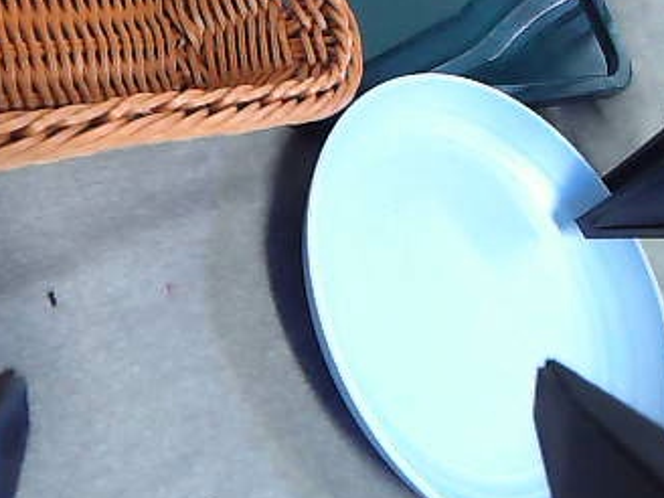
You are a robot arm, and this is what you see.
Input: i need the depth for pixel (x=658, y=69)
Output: 579 millimetres
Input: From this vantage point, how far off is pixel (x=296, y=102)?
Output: 300 millimetres
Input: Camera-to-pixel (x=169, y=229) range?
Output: 328 millimetres
